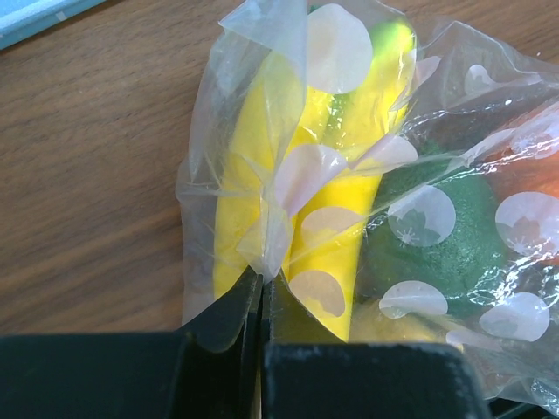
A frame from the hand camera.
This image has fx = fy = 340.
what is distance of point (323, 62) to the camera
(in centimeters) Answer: Roughly 14.4 centimeters.
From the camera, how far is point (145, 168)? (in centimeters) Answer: 16.3 centimeters or so.
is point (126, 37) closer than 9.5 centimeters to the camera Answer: no
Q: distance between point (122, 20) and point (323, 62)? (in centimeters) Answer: Somewhere around 8.7 centimeters.
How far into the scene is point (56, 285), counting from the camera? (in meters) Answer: It's about 0.171 meters away.
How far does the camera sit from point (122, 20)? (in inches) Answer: Depth: 5.6 inches.
